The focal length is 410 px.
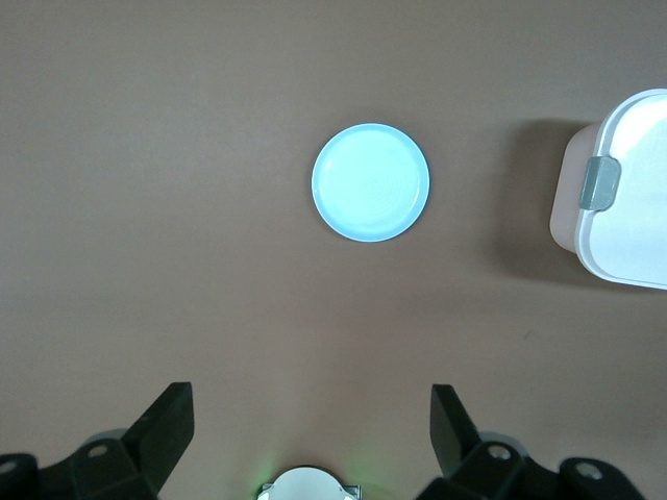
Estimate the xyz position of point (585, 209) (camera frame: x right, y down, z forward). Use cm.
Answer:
(31.2, -5.6, 50.3)

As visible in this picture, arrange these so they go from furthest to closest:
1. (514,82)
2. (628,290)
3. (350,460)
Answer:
(350,460), (628,290), (514,82)

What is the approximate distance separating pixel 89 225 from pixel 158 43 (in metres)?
0.33

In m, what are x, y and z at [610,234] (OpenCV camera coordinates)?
(0.345, -0.025, 0.505)

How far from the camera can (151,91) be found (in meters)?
0.65

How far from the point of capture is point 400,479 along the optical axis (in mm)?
749

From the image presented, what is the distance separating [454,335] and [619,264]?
274mm

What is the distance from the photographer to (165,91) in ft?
2.13

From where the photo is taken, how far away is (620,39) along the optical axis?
60.4cm

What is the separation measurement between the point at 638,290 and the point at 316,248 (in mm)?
542

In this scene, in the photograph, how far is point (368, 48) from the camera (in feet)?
2.04

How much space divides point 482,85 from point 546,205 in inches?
8.57

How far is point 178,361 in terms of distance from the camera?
72.8 cm

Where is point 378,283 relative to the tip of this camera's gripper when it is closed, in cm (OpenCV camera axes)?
(8.1, -1.2, 52.2)

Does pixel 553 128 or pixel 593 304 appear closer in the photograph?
pixel 553 128

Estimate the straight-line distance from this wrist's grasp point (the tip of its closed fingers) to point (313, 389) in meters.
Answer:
0.59

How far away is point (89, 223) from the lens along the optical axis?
69.2 centimetres

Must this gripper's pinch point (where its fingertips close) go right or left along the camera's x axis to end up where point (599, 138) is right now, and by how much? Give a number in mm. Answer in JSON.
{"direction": "right", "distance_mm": 333}

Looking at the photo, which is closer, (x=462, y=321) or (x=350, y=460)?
(x=462, y=321)

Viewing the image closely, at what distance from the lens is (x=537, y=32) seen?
1.995 feet

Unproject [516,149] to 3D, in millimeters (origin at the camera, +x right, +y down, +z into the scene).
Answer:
(285, -167, 638)

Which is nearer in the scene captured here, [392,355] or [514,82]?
[514,82]

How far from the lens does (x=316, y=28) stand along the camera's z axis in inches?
24.47

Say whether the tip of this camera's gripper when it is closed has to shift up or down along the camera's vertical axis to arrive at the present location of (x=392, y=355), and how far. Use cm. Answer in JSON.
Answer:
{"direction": "down", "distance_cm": 11.5}

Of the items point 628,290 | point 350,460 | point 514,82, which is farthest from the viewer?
point 350,460

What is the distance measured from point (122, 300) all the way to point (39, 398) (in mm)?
265

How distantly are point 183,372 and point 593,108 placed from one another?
0.82 metres
